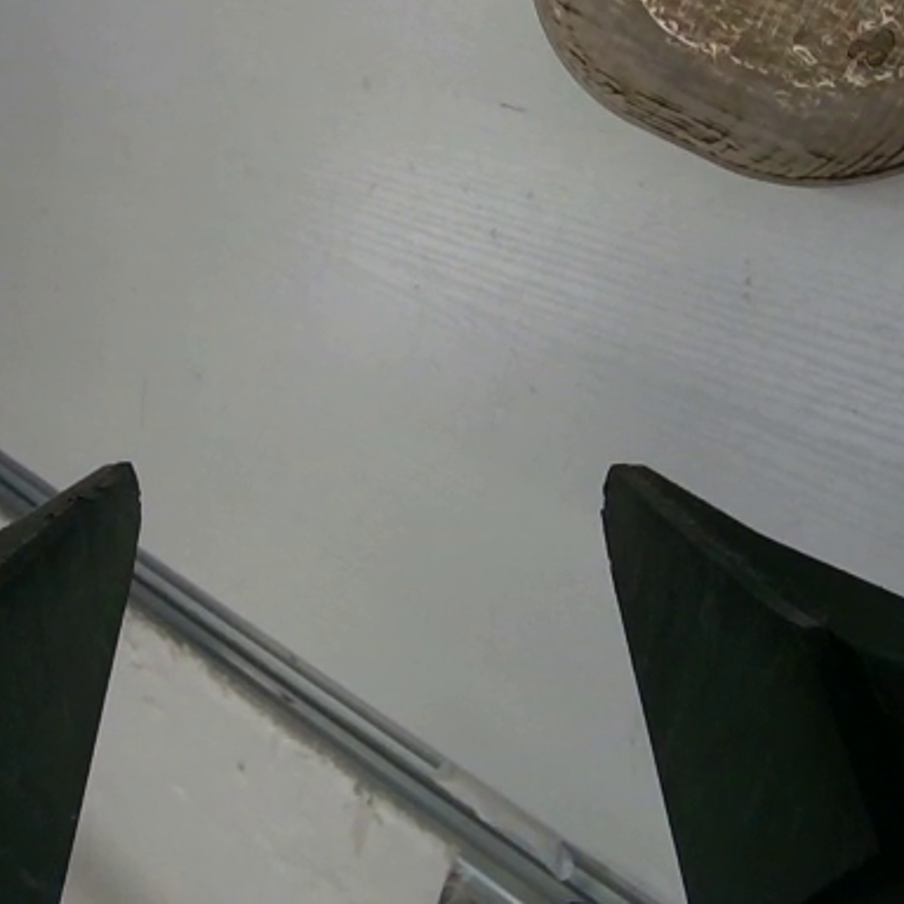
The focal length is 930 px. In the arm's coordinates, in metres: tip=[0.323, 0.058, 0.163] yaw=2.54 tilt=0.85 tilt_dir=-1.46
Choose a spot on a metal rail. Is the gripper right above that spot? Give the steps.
Metal rail: pixel (521, 858)
Going straight down, the gripper lands at: (711, 306)
Offset right in the picture ≈ -0.061 m
Offset up in the picture ≈ -0.241 m
Picture right, in the arm's axes = (cos(yaw), sin(yaw)) = (cos(2.54), sin(2.54)) = (-0.824, 0.566)
Picture up, in the arm's axes = (-sin(yaw), cos(yaw)) = (-0.566, -0.824)
Move = offset right × picture right + offset up × picture up = -0.061 × (-0.824, 0.566) + (-0.241) × (-0.566, -0.824) = (0.187, 0.164) m
Target = tip + move = (0.323, 0.058) + (0.187, 0.164) = (0.510, 0.222) m
Length of the move = √(0.187² + 0.164²) = 0.249 m
Lined up (within 0.02 m)? 0.249 ≥ 0.02, so no
